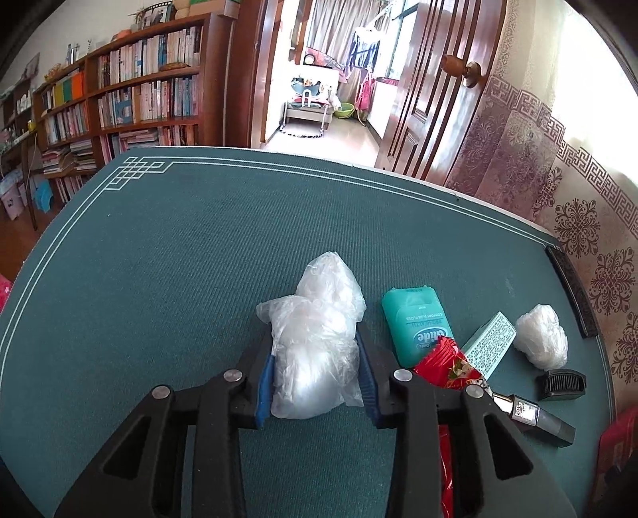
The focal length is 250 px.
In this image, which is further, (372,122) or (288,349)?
(372,122)

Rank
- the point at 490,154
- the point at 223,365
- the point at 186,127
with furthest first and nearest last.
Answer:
the point at 186,127 > the point at 490,154 > the point at 223,365

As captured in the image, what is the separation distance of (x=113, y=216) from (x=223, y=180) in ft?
0.381

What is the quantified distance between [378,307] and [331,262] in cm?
5.6

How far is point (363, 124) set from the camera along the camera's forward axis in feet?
11.324

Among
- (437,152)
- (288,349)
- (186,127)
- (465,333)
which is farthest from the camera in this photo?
(186,127)

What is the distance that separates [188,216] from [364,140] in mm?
3268

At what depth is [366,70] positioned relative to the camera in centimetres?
283.9

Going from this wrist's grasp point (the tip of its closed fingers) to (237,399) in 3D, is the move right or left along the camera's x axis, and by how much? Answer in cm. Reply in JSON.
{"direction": "left", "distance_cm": 2.5}

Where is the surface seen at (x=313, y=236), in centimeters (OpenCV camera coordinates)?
(-0.2, -2.3, 18.7)

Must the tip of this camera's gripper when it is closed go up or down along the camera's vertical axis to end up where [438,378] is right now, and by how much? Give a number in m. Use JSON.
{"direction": "down", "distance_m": 0.020}

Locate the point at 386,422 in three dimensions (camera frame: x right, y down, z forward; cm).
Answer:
(2.3, 4.9, 6.4)

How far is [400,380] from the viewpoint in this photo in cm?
7.3

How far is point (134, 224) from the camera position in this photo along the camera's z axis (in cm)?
16.4

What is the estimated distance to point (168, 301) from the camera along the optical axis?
5.15 inches

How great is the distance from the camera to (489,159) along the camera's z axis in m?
0.334

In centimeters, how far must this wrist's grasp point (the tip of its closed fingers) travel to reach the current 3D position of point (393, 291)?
5.3

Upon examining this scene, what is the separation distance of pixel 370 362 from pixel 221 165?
24.0 cm

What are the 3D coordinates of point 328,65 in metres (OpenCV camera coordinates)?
(0.231, -3.564, 3.240)

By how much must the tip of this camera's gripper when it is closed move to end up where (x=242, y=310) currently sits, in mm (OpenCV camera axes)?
(-43, -9, 8)

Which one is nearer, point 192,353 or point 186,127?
point 192,353

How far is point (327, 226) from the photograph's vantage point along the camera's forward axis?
197 mm

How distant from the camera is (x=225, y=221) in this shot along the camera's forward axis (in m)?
0.182

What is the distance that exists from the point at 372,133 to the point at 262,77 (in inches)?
104.79

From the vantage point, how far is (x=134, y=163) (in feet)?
0.724

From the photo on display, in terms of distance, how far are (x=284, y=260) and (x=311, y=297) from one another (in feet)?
0.207

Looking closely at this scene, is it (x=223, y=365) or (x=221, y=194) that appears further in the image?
(x=221, y=194)
